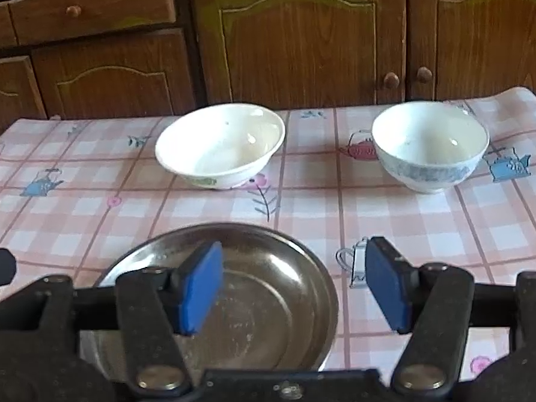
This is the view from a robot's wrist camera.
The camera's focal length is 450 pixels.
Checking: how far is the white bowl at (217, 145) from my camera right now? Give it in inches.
roughly 22.5 inches
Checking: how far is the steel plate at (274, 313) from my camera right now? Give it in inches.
roughly 13.8 inches
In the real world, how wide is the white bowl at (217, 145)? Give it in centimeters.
roughly 14.7 centimeters
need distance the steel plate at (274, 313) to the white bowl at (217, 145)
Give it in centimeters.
roughly 27.1 centimeters
